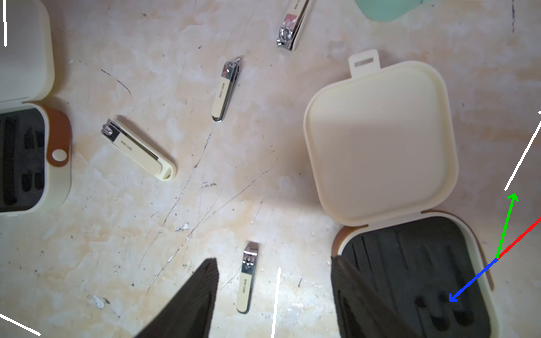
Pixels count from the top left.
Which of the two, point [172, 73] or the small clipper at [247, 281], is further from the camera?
Point [172, 73] is the farther one.

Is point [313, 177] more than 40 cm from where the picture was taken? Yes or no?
no

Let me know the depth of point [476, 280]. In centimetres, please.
Maybe 15.5 cm.

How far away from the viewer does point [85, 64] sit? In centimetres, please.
Its depth is about 22.2 cm.

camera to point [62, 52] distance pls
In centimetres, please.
I'd say 22.7 cm.

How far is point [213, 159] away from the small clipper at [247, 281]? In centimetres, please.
Just about 11.3 cm.

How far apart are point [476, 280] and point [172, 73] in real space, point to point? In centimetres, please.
It's about 33.7 cm.

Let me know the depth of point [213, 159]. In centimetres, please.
Maybe 19.5 cm.

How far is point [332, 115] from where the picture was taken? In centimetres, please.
Depth: 18.3 cm.

